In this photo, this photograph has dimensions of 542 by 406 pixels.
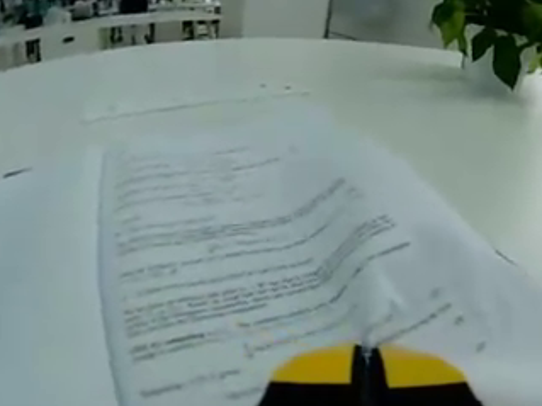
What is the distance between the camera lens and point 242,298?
0.142 metres

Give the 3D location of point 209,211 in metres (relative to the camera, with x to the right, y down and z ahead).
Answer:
(-0.034, 0.005, 0.195)

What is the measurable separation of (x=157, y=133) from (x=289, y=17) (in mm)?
2619

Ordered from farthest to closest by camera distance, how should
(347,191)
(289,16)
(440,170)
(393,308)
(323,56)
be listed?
1. (289,16)
2. (323,56)
3. (440,170)
4. (347,191)
5. (393,308)

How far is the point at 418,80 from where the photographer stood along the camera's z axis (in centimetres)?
57.8

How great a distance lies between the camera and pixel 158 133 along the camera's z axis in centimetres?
32.0

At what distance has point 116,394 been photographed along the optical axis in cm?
10.2

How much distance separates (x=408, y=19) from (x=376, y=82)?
8.203 ft

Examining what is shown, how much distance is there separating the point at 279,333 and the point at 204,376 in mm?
33

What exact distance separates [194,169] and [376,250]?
0.132m

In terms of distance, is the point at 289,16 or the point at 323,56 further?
the point at 289,16

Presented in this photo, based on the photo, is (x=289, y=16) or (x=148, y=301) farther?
(x=289, y=16)

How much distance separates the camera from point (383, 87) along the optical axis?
19.94 inches

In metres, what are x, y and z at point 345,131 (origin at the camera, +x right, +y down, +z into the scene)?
(0.070, -0.068, 0.329)

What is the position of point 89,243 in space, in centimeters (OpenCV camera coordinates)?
(-9.7, 2.2, 17.0)

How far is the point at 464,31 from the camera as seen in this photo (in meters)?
0.541

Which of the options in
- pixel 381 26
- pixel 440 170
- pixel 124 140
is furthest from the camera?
pixel 381 26

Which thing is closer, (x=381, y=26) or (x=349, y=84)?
(x=349, y=84)

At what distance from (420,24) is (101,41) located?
7.710ft

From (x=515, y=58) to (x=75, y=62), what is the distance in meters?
0.917

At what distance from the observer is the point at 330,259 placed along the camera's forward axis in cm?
16.1

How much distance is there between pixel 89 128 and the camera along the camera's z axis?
332mm

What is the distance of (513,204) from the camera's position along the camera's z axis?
0.727 ft
